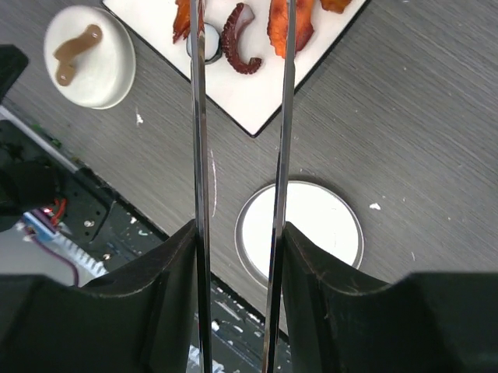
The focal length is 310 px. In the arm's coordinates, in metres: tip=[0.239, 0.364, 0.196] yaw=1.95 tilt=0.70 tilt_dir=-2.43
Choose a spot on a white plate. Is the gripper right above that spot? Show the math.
White plate: at (250, 99)
Spot straight below the gripper: (289, 170)
Offset right in the picture ≈ -0.037 m
Offset up in the picture ≈ 0.072 m
Picture right, in the arm's axes = (cos(yaw), sin(yaw)) = (cos(1.95), sin(1.95)) = (-0.370, 0.929)
Picture up, in the arm's axes = (-sin(yaw), cos(yaw)) = (-0.929, -0.370)
Move = offset right × picture right + offset up × picture up = -0.037 × (-0.370, 0.929) + 0.072 × (-0.929, -0.370) = (-0.053, -0.061) m
Goal = tip + move = (0.239, 0.364) + (-0.053, -0.061) = (0.186, 0.303) m
Length of the move = √((-0.053)² + (-0.061)²) = 0.081 m
Lined up (within 0.02 m)? 0.081 ≥ 0.02, so no
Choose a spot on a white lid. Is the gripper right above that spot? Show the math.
White lid: at (103, 81)
Spot straight below the gripper: (289, 170)
Offset right in the picture ≈ -0.204 m
Offset up in the picture ≈ 0.094 m
Picture right, in the arm's axes = (cos(yaw), sin(yaw)) = (cos(1.95), sin(1.95)) = (-0.370, 0.929)
Picture up, in the arm's axes = (-sin(yaw), cos(yaw)) = (-0.929, -0.370)
Move = offset right × picture right + offset up × picture up = -0.204 × (-0.370, 0.929) + 0.094 × (-0.929, -0.370) = (-0.012, -0.224) m
Goal = tip + move = (0.239, 0.364) + (-0.012, -0.224) = (0.227, 0.140) m
Length of the move = √((-0.012)² + (-0.224)²) = 0.224 m
Lined up (within 0.02 m)? 0.224 ≥ 0.02, so no
